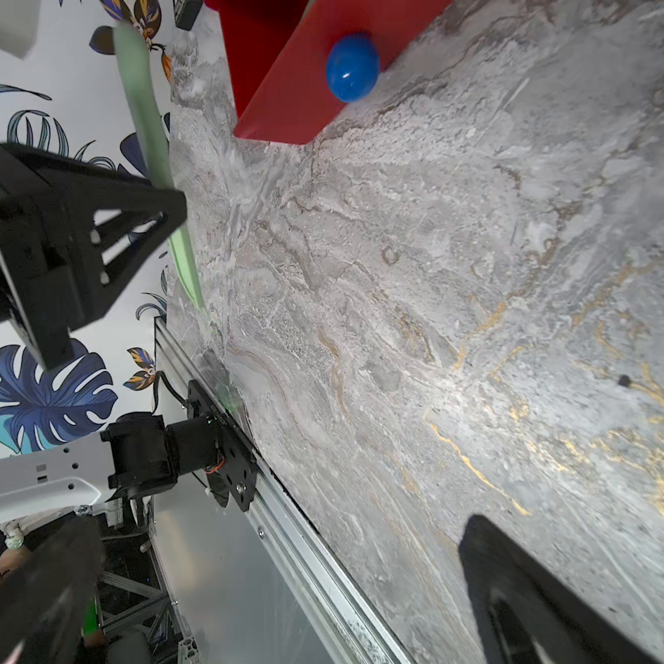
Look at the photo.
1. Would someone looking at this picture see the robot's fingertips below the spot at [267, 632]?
No
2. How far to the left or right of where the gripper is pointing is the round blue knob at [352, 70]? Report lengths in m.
Right by 0.037 meters
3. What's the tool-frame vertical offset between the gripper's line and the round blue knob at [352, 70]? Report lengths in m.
Up by 0.114 meters
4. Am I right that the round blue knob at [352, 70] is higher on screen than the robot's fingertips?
Yes
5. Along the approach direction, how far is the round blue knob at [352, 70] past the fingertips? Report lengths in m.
0.180 meters
